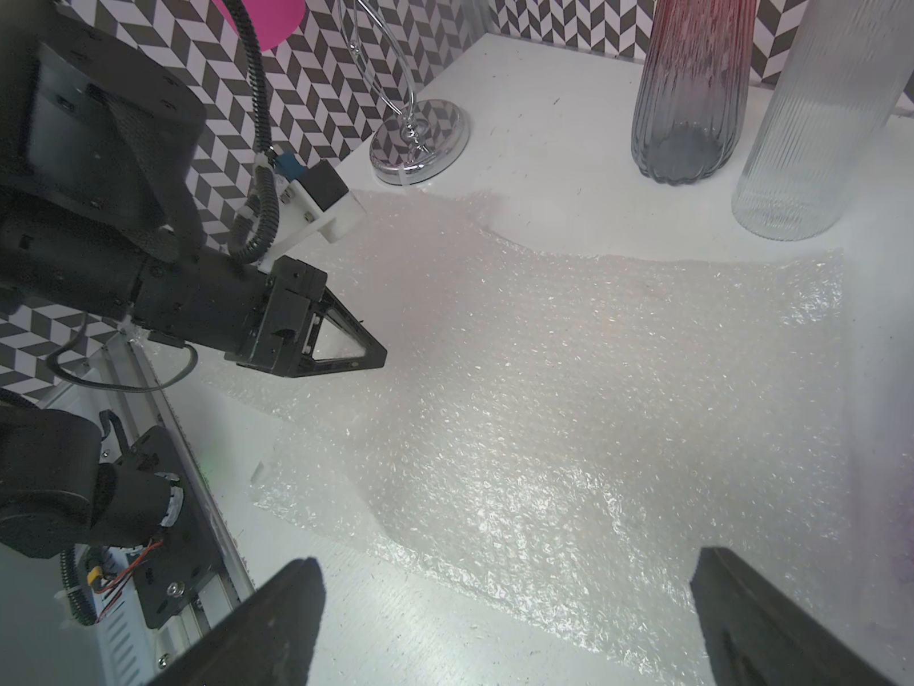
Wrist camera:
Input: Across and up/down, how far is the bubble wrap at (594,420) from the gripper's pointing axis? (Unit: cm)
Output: right by 9.5cm, then down by 9.2cm
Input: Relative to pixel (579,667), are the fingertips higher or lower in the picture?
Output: higher
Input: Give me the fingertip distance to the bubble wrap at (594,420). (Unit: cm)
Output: ~23.0cm
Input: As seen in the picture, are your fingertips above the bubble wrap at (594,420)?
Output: no
